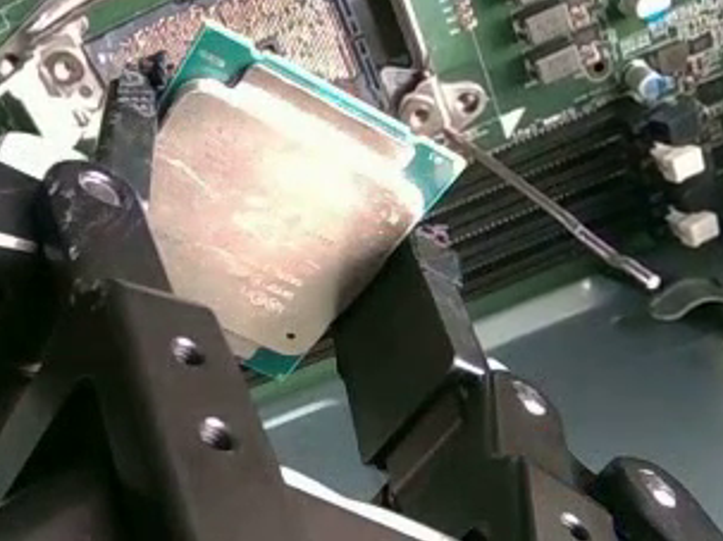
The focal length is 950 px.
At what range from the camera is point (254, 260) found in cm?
14.6

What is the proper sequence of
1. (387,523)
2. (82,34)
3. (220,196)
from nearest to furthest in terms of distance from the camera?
(387,523)
(220,196)
(82,34)

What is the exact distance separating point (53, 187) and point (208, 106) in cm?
3.2

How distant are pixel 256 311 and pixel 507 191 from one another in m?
0.117

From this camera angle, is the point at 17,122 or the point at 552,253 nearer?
the point at 17,122

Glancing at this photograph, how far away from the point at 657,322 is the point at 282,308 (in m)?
0.138

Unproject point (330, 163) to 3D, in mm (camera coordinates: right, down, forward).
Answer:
(-5, -16, 143)

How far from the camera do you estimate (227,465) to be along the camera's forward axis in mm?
78

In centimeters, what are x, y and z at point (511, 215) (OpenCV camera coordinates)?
(3.8, -1.4, 25.5)

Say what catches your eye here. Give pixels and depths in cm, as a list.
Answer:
- cpu (282, 215): 14.4 cm
- thin metal rod (552, 213): 25.0 cm

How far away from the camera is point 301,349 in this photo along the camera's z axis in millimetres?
156

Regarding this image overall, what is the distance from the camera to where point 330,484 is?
0.799 ft

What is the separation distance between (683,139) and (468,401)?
5.29 inches

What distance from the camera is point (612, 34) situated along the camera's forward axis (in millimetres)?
235

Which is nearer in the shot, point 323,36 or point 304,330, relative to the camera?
point 304,330

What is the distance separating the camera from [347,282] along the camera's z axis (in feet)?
0.495

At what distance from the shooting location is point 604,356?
254 millimetres

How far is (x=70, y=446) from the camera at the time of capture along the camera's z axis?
0.298ft
